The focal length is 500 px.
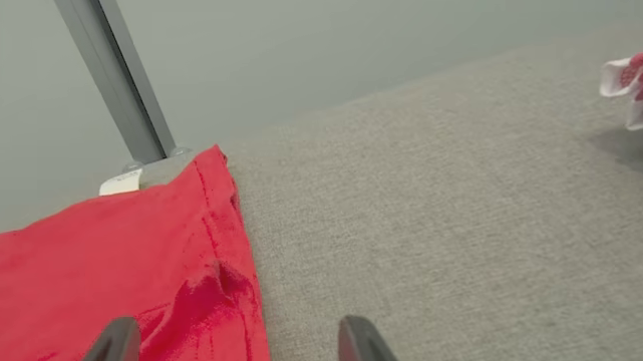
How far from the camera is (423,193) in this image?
0.768 ft

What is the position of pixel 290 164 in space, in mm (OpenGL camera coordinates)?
(-18, 9, -291)

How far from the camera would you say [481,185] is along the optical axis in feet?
0.76

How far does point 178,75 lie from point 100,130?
128 mm

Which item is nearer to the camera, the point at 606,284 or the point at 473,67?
the point at 606,284

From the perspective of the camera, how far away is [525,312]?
16.5 cm

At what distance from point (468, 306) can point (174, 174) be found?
0.695ft

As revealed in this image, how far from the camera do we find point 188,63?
2.064ft

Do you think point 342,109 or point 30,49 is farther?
point 30,49

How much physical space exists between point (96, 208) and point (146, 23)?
1.274ft

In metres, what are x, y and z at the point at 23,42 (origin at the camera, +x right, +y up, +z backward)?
(-0.353, 0.168, -0.579)

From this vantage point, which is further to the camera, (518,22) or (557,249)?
(518,22)

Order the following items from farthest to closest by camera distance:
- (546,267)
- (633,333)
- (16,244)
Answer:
(16,244), (546,267), (633,333)

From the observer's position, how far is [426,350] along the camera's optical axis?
0.513 feet

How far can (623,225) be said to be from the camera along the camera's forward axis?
7.71 inches

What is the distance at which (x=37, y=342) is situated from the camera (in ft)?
0.59

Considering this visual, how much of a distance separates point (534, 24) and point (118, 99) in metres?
0.52

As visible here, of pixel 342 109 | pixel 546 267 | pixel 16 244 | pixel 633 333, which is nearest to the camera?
pixel 633 333

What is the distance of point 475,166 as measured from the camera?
0.808ft

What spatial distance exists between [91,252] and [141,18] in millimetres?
433

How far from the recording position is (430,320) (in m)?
0.17

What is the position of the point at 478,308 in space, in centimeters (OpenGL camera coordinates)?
(5.1, -4.2, -16.9)

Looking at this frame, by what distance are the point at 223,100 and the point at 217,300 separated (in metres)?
0.52
